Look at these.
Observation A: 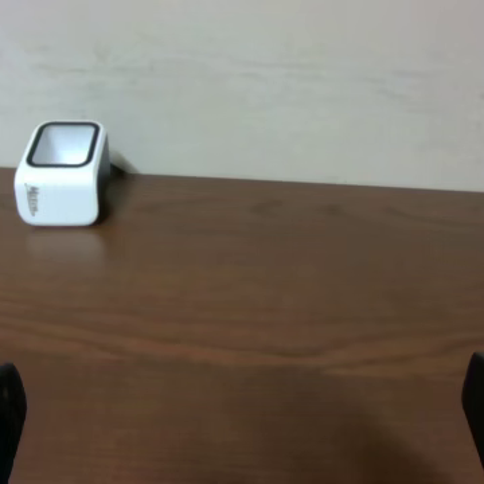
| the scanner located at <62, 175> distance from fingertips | 412 millimeters |
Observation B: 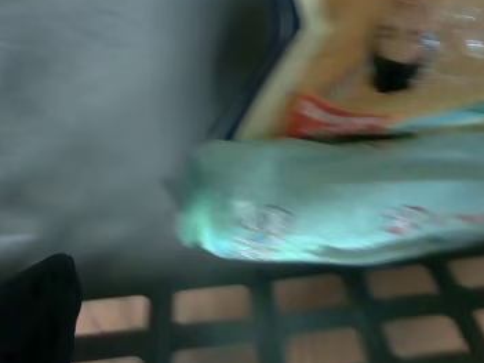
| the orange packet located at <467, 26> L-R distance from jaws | 42 millimeters to the right |
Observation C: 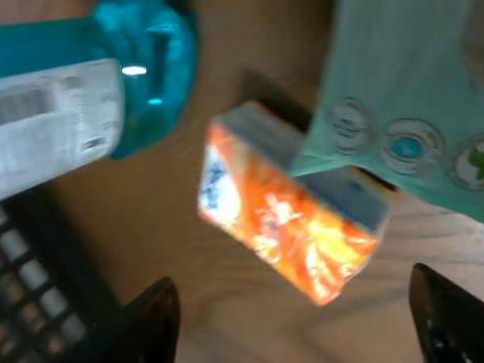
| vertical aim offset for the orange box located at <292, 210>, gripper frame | 13 millimeters up |
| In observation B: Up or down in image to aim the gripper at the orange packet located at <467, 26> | up |
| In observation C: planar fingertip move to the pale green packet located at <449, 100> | 34 millimeters to the right; 58 millimeters up |
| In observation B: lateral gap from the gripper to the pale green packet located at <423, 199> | 37 millimeters to the right |
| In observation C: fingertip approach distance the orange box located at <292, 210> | 28 millimeters |
